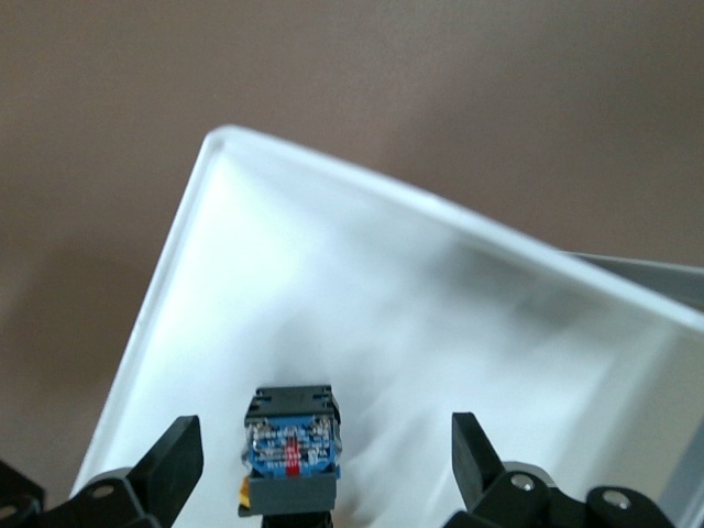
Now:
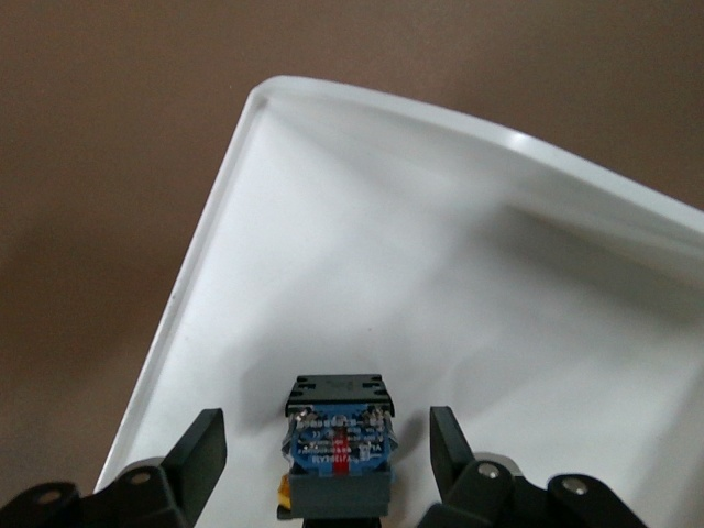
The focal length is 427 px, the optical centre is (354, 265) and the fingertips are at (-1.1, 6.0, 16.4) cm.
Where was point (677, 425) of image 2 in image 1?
[587, 416]
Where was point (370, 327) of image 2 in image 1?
[324, 344]
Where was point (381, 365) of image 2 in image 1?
[331, 376]
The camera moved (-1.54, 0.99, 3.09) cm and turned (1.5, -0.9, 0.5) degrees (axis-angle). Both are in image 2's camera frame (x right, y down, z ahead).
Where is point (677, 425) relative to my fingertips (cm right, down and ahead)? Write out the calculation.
Match in image 1: (587, 416)
Lens distortion: small
Without the rotation = (587, 416) rotated by (-1.5, 0.9, -0.5) degrees = (599, 428)
Shift in x = 599 - 677 = -78 px
Pixels from centre = 599 - 354 = 245 px
Depth = (focal length * move right - pixels from centre * move ahead) / shift = (427 * (-1.54) - 245 * 3.09) / (-78) = (-657.58 - 757.05) / (-78) = -1414.63 / (-78) = 18.1 cm
Right of the camera: about 13.8 cm
Down from the camera: about 6.9 cm
Offset = (right, down, depth) - fingertips = (13.8, 6.9, 18.1) - (-1.1, 6.0, 16.4) = (14.9, 0.9, 1.7) cm
Between the fingers? no
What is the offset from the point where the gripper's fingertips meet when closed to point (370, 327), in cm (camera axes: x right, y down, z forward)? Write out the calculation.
Match in image 1: (324, 344)
Lens distortion: small
Without the rotation = (324, 344) rotated by (-1.5, 0.9, -0.5) degrees = (331, 356)
Shift in x = 331 - 370 = -39 px
Pixels from centre = 331 - 354 = -23 px
Depth = (focal length * move right - pixels from centre * move ahead) / shift = (427 * (-1.54) - (-23) * 3.09) / (-39) = (-657.58 - (-71.07)) / (-39) = -586.51 / (-39) = 15.0 cm
Right of the camera = (x - centre x) * depth / focal length = (370 - 354) * 15.0 / 427 = 0.6 cm
Down from the camera = (y - centre y) * depth / focal length = (327 - 265) * 15.0 / 427 = 2.2 cm
Offset = (right, down, depth) - fingertips = (0.6, 2.2, 15.0) - (-1.1, 6.0, 16.4) = (1.7, -3.8, -1.4) cm
Between the fingers? no
